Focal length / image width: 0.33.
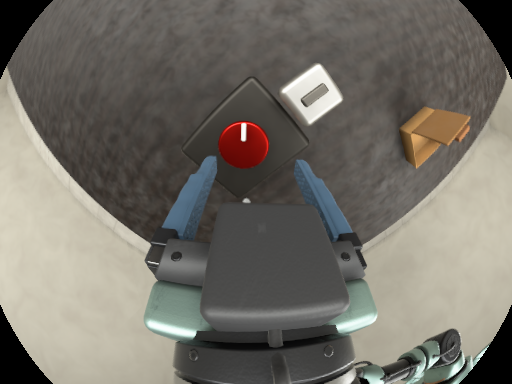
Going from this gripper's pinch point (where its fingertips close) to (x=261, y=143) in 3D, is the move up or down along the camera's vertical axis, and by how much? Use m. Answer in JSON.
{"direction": "up", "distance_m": 0.033}

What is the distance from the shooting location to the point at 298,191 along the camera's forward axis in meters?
0.418

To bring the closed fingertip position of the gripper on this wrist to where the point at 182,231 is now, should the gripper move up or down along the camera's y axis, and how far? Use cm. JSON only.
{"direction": "down", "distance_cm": 4.8}

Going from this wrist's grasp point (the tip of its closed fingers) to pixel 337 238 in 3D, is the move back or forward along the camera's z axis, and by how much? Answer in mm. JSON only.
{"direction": "back", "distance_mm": 84}

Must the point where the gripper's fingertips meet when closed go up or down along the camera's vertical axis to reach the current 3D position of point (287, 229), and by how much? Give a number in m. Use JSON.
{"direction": "down", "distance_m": 0.037}

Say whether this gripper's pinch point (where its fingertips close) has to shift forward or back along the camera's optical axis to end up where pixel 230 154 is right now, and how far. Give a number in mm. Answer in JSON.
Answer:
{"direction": "forward", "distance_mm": 45}

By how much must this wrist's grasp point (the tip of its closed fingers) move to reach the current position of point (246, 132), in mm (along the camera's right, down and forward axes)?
(-12, -45, 29)

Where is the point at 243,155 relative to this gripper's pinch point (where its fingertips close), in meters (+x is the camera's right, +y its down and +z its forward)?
(-0.016, -0.020, 0.046)

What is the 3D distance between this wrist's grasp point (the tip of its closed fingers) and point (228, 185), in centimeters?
8.9

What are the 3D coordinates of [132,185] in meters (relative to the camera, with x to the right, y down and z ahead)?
(-0.355, -0.019, 0.394)

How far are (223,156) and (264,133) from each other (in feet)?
0.198

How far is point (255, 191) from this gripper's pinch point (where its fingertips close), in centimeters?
25.0

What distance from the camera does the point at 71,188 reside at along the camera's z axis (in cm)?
125.3

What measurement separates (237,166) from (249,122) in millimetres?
61

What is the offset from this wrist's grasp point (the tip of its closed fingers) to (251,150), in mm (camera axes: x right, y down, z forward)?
(-6, -25, 43)

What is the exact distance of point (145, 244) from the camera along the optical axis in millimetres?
1788

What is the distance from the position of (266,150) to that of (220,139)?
0.060 m

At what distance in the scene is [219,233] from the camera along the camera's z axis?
0.040m

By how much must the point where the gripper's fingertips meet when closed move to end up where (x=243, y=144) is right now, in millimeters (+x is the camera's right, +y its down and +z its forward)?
(-16, -32, 38)

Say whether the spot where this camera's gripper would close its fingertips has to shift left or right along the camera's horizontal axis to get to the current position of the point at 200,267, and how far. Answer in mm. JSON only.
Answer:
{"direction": "left", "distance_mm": 20}
